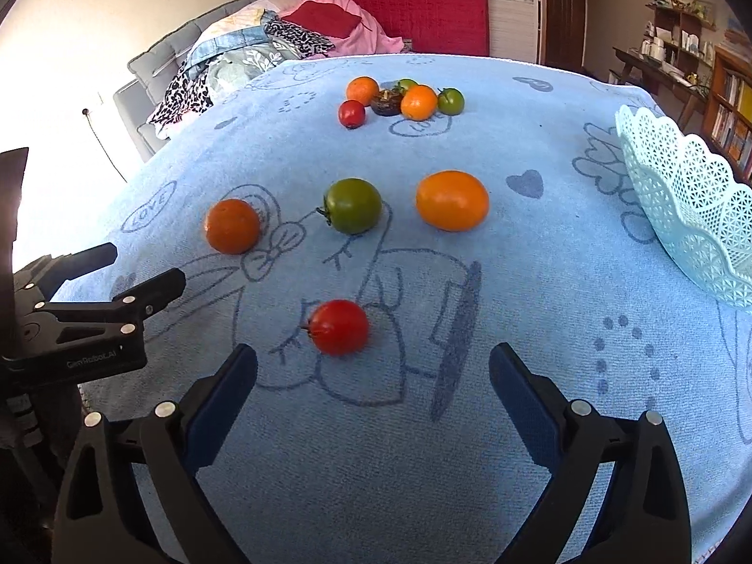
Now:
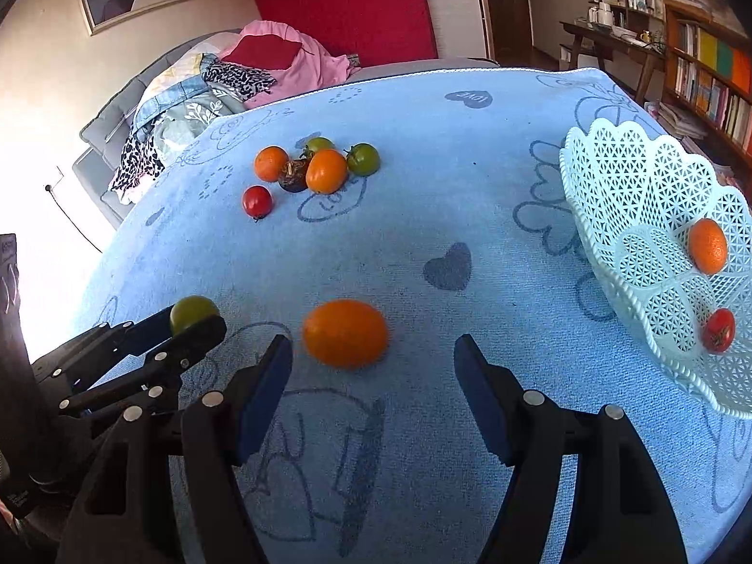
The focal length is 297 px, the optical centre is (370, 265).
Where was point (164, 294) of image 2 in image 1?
[240, 176]
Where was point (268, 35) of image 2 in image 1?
[330, 4]
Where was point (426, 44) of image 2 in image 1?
[480, 43]
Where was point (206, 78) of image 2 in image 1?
[267, 31]
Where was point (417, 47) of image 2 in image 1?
[471, 44]
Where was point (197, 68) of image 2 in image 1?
[258, 20]
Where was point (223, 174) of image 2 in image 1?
[304, 97]
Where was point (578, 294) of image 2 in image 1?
[623, 221]
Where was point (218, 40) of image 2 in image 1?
[278, 0]
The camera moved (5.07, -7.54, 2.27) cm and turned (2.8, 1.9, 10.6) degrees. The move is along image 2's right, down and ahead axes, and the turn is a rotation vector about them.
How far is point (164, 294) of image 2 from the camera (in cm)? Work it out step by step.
In image 1: (240, 176)
Lens distortion: too large to triangulate
Estimated depth: about 23.0 cm
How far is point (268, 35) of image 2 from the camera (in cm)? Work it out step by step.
In image 1: (330, 4)
Lens distortion: too large to triangulate
Estimated depth: about 146.7 cm
